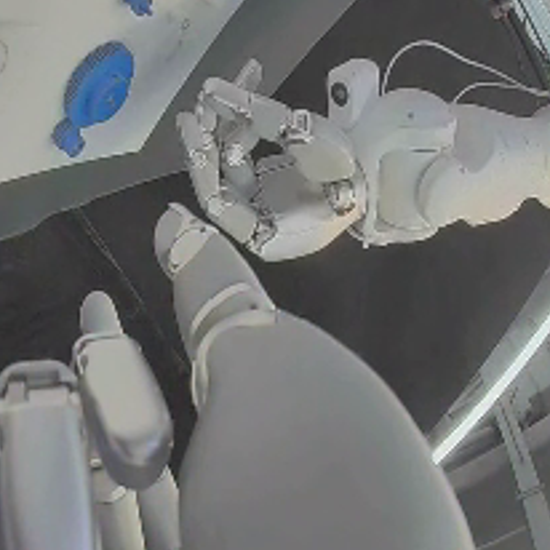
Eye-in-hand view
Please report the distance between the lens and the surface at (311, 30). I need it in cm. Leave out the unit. 62.9
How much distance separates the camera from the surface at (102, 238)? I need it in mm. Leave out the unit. 995
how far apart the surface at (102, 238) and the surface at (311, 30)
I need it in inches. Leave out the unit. 29.0
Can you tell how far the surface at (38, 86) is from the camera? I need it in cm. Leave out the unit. 19.5
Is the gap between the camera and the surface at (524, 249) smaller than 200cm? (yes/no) yes
